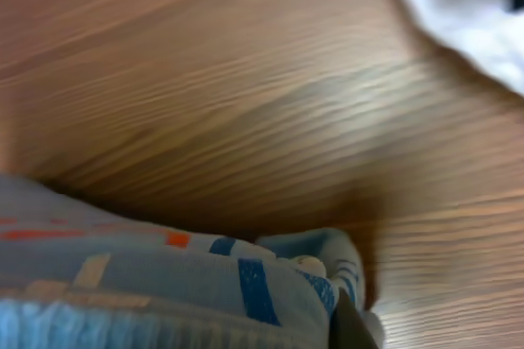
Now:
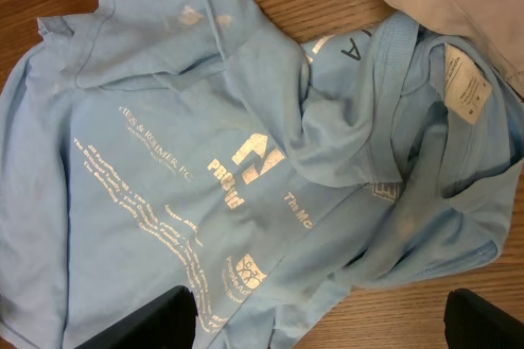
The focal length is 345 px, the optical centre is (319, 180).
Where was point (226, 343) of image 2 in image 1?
out of view
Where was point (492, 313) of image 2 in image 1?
on the gripper
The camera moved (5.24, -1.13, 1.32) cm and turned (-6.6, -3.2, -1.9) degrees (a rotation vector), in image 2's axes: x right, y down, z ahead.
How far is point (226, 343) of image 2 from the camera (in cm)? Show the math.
In image 1: out of view, so can't triangulate
Estimated depth ≈ 33.4 cm
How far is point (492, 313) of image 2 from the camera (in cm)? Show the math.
In image 1: it moves with the camera, so can't triangulate
Estimated depth ≈ 7.5 cm
